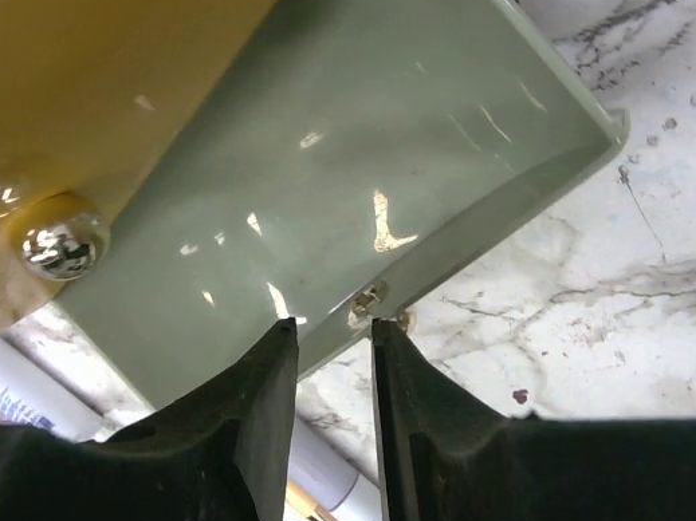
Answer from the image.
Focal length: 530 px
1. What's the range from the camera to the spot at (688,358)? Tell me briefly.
Estimated at 22.0cm.
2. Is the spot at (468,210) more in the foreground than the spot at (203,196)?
Yes
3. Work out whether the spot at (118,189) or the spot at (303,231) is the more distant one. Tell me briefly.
I'd go with the spot at (303,231).
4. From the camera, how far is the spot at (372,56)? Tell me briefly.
Roughly 21.5cm from the viewpoint.
